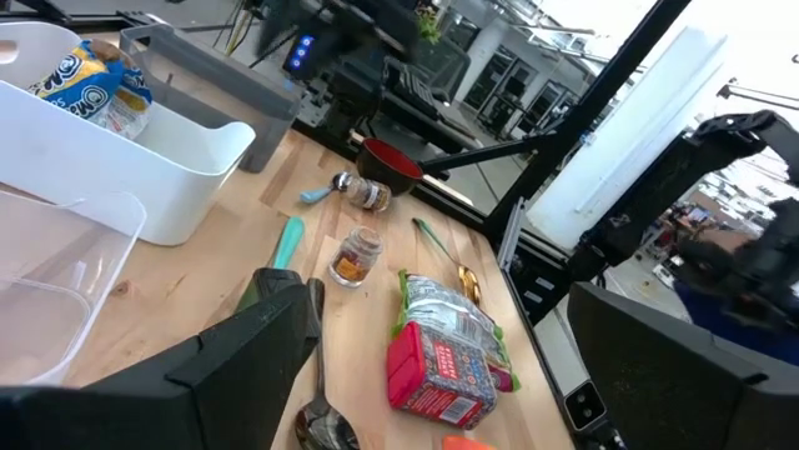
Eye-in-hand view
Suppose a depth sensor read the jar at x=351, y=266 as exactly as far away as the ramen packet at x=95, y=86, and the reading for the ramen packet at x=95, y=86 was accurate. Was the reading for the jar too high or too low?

too low

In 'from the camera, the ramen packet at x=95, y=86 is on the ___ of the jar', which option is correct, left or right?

left

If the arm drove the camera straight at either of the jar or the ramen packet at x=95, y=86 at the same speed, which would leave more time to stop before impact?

the jar

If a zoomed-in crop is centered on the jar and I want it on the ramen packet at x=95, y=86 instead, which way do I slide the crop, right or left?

left

